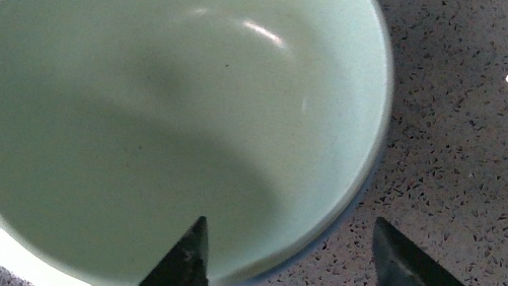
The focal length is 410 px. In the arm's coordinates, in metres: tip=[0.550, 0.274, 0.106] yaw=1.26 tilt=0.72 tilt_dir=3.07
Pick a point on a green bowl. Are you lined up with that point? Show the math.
Green bowl: at (180, 63)
Spot straight below the gripper: (304, 218)
Error right in the picture ≈ -0.056 m
Error up in the picture ≈ 0.070 m
Picture right, in the arm's axes = (cos(yaw), sin(yaw)) = (cos(1.26), sin(1.26)) = (0.306, 0.952)
Picture up, in the arm's axes = (-sin(yaw), cos(yaw)) = (-0.952, 0.306)
Move = error right × picture right + error up × picture up = -0.056 × (0.306, 0.952) + 0.070 × (-0.952, 0.306) = (-0.084, -0.032) m
New position = tip + move = (0.550, 0.274) + (-0.084, -0.032) = (0.466, 0.242) m
Length of the move = √((-0.084)² + (-0.032)²) = 0.090 m
Lined up (within 0.02 m)? 0.090 ≥ 0.02, so no
